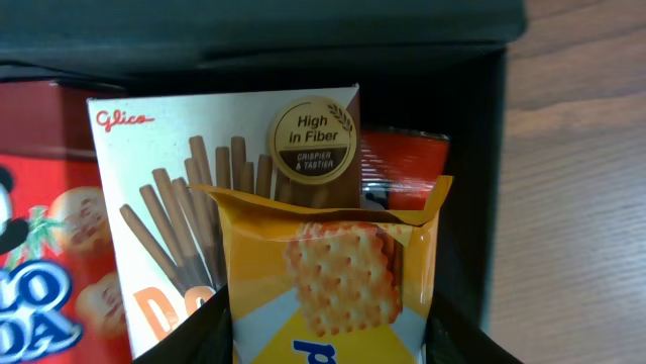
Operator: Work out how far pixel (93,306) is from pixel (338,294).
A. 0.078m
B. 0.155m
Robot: A.
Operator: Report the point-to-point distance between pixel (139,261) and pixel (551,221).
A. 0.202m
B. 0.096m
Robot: A.
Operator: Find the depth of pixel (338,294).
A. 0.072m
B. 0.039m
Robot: A.
